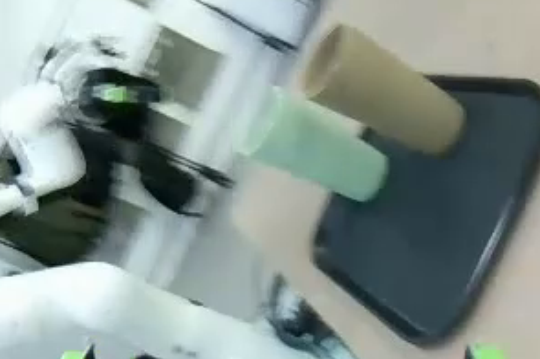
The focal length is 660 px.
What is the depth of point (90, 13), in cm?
417.0
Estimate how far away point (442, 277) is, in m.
0.590
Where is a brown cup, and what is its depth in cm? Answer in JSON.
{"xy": [354, 76], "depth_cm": 60.7}
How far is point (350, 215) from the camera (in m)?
0.799
